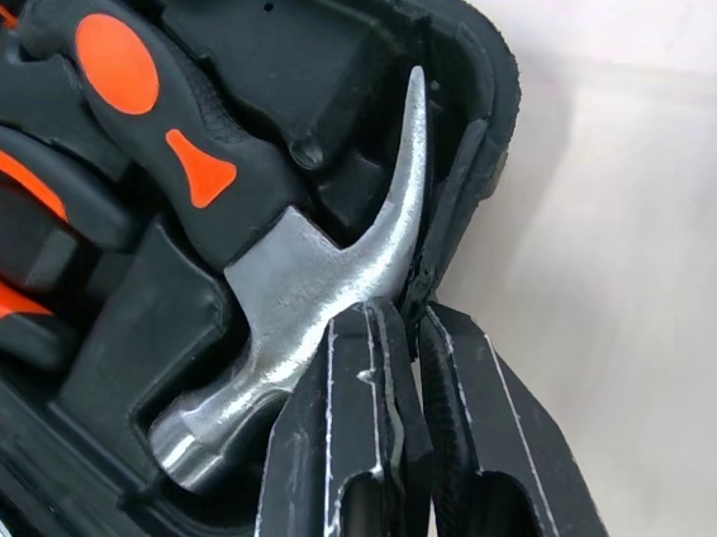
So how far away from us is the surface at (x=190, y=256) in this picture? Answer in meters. 0.118 m.
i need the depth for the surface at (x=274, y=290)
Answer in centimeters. 10.7 cm.
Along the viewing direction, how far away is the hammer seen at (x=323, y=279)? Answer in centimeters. 10.2 cm.
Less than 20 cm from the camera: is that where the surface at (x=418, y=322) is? Yep.
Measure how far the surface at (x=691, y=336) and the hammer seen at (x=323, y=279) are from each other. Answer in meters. 0.083 m.
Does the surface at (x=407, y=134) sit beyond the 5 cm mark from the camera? Yep.
